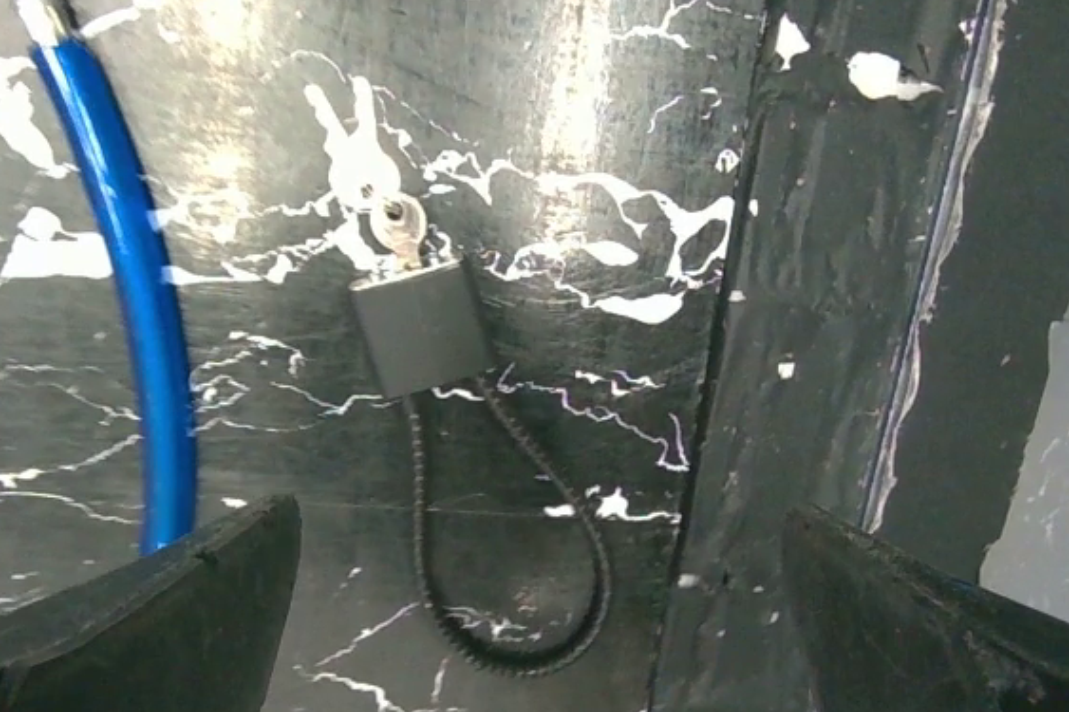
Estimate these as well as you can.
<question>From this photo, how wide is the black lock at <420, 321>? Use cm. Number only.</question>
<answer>3.2</answer>
